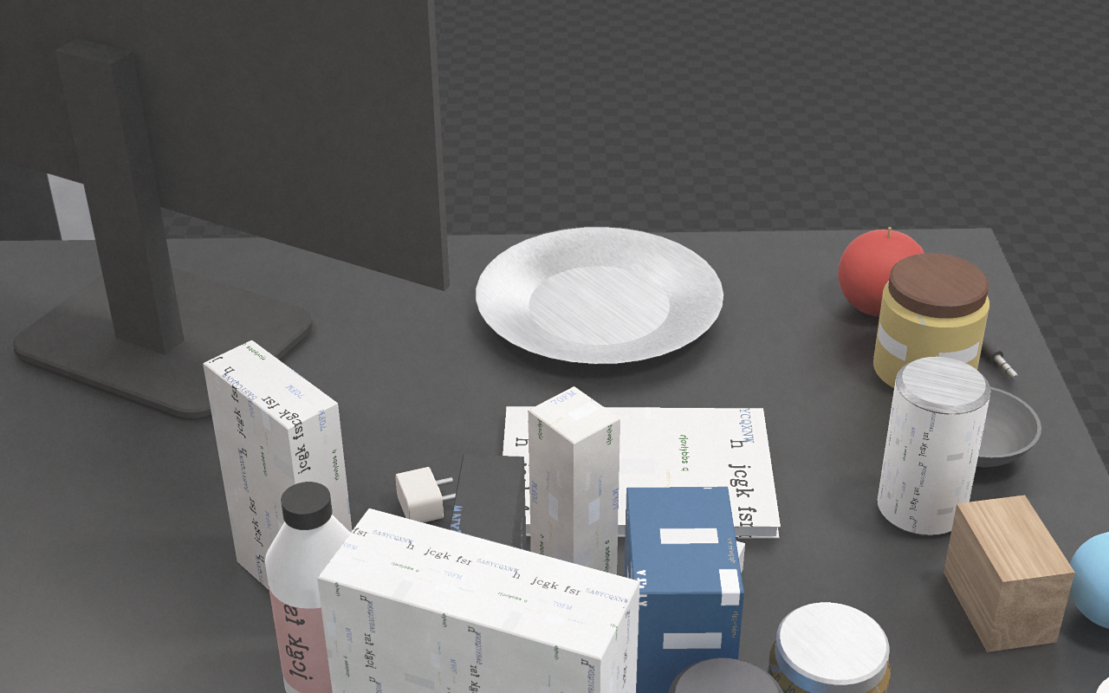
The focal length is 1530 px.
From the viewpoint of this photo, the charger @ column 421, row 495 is 114 centimetres away.
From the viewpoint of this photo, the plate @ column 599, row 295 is 139 centimetres away.
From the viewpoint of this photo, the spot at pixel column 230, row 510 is 108 centimetres away.
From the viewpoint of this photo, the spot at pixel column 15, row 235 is 258 centimetres away.
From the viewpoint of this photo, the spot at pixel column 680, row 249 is 143 centimetres away.
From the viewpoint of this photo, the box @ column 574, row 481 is 96 centimetres away.
